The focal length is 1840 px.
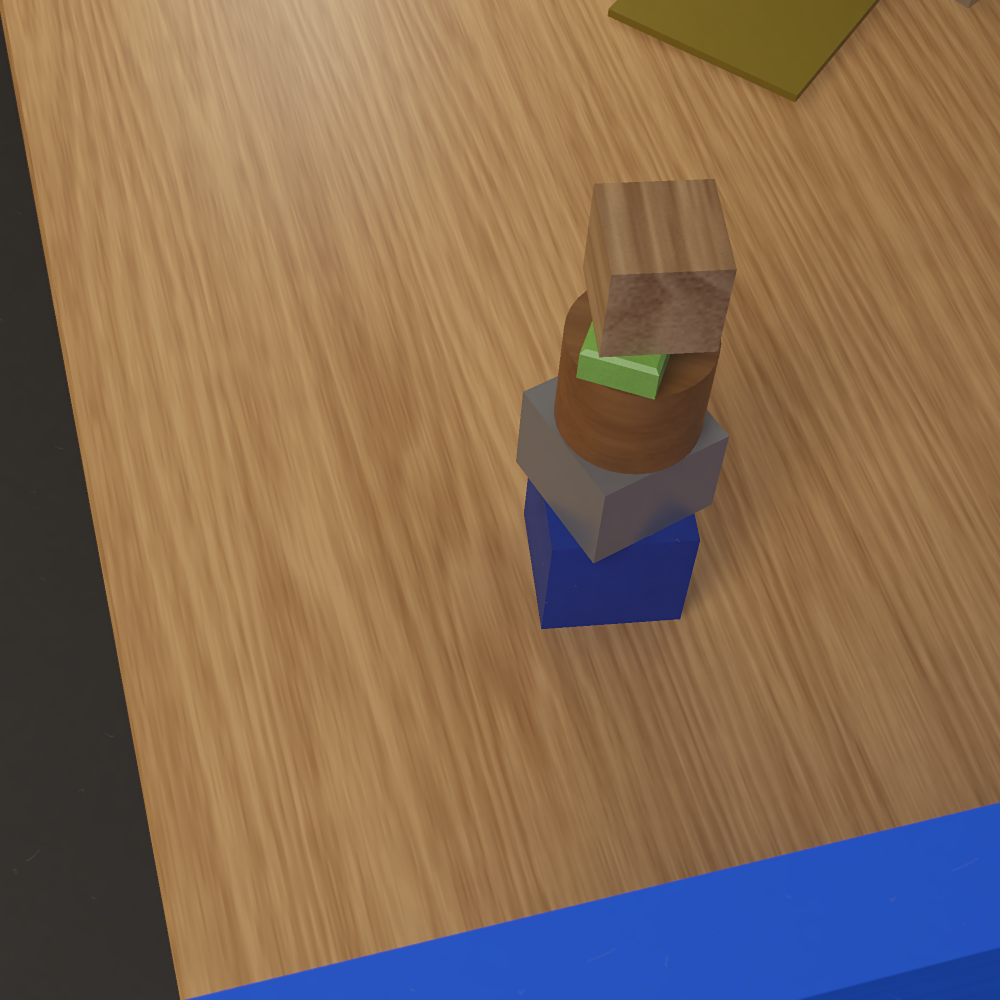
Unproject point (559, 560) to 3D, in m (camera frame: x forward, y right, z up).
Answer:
(0.639, 0.021, -0.021)

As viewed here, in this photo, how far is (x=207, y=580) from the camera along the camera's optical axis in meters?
0.679

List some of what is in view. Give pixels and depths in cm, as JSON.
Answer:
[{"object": "cube", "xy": [658, 267], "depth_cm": 53.3}]

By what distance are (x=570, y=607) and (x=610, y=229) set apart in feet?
0.564

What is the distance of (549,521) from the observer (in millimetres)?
640

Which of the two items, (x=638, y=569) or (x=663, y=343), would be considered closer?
(x=663, y=343)

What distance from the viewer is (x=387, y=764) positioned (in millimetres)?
640

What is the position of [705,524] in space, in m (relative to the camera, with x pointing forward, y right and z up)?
(0.706, 0.079, -0.009)

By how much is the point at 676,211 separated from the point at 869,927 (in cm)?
33.0

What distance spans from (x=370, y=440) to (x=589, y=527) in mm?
134

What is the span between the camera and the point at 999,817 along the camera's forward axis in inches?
10.26

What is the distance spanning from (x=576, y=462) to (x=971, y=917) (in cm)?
36.4

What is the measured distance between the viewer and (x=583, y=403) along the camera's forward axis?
0.586m

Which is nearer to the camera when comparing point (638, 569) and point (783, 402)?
point (638, 569)

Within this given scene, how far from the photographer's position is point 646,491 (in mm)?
612

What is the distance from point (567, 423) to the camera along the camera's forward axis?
0.602m

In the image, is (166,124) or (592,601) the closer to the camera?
(592,601)

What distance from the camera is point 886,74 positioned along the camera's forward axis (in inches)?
33.97
